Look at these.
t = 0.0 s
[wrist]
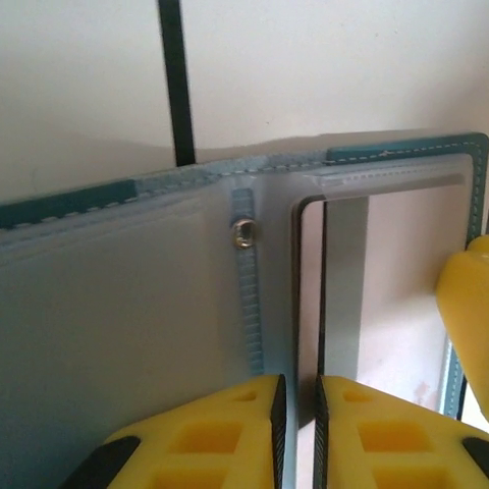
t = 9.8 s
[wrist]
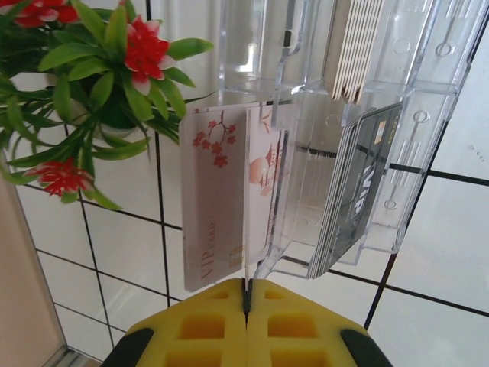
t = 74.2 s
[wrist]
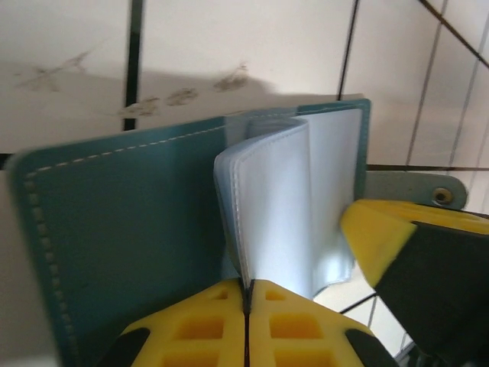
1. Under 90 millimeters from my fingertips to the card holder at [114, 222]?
Yep
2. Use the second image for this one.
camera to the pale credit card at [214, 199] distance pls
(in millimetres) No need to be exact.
126 millimeters
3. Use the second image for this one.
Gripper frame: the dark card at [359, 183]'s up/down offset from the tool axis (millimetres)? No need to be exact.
Up: 6 millimeters
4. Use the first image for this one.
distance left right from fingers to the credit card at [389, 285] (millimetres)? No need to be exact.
Right: 22 millimeters
